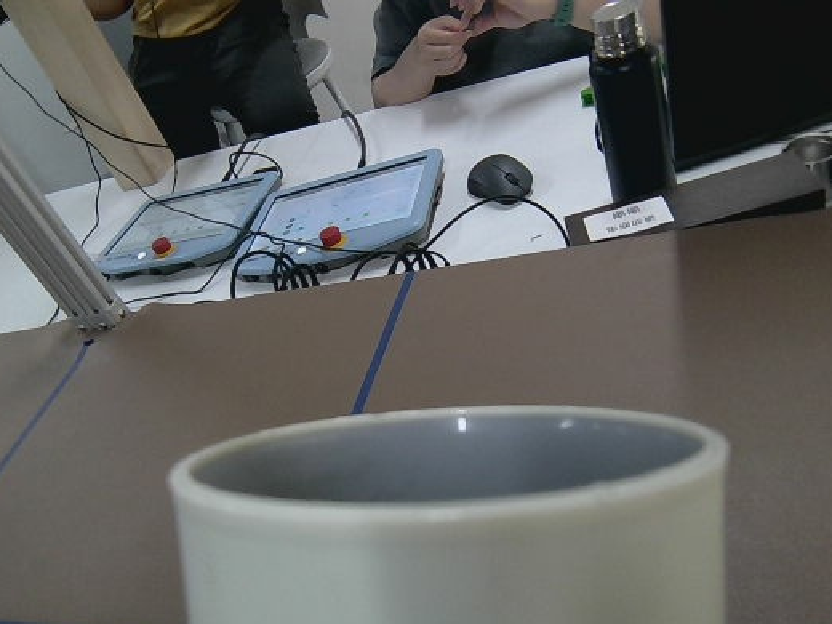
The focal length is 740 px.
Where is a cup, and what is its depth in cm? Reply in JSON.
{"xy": [453, 608], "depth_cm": 9.5}
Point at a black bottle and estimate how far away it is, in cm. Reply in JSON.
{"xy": [632, 98], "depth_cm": 73.9}
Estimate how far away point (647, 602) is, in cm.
10.4
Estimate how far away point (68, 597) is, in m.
0.582
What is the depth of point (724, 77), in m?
0.608
